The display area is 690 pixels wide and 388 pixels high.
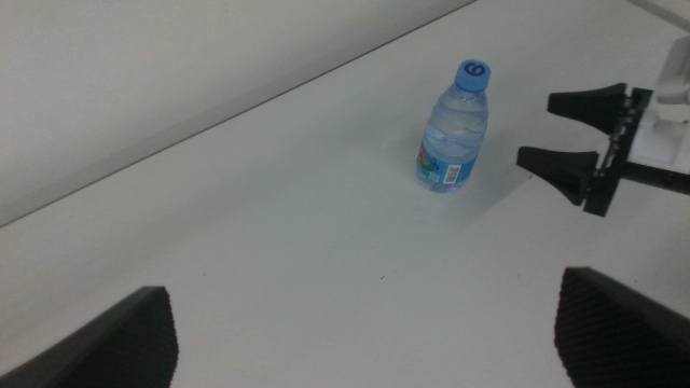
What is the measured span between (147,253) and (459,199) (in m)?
0.35

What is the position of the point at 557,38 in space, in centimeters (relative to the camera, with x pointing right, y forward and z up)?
(31.1, 73.3, 23.7)

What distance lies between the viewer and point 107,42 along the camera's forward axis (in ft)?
1.73

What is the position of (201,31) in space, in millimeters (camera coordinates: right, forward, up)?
(-179, 589, 198)

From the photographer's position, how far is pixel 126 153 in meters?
0.64

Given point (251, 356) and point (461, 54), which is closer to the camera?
point (251, 356)

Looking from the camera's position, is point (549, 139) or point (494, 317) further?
point (549, 139)

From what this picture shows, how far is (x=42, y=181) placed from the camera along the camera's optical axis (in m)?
0.59

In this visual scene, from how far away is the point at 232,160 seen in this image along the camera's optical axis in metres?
0.59

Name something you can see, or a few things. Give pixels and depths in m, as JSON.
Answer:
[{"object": "bottle", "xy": [453, 129], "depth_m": 0.501}]

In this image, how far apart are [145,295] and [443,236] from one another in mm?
456

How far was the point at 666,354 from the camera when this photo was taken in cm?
8.0

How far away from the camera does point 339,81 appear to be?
67.5cm

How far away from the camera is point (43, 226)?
0.53m

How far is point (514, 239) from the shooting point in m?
0.54

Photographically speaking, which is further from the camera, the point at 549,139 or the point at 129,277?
the point at 549,139

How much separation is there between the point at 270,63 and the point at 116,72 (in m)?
0.21

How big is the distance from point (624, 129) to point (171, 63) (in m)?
0.49
